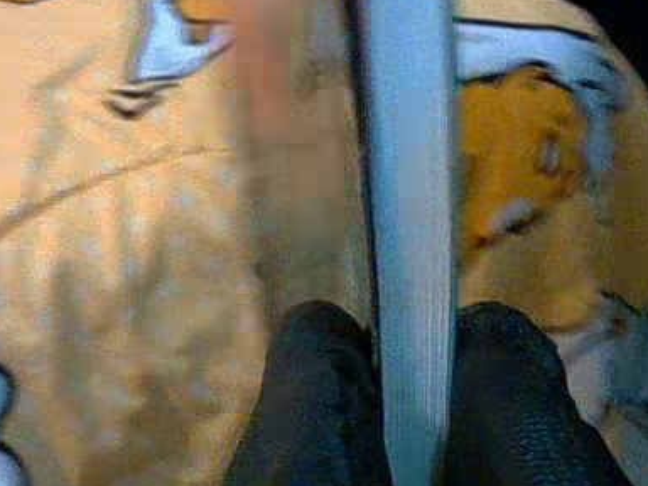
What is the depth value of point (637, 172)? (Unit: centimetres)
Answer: It's 54.0 cm away.
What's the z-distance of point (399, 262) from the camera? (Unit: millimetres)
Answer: Point (399, 262) sits about 72 mm away.
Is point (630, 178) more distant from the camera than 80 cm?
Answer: No.
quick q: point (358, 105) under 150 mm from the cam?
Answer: Yes.
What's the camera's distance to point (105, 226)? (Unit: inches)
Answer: It's roughly 15.4 in from the lens.
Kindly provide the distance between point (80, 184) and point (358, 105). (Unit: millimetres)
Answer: ~360 mm
